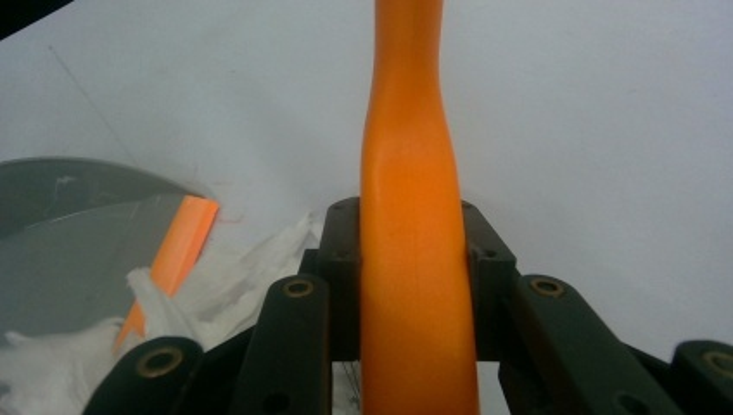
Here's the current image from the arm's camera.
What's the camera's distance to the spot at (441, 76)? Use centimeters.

Looks like 21.3 centimeters.

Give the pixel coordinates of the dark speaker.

There isn't a dark speaker in this view.

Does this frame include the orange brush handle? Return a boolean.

true

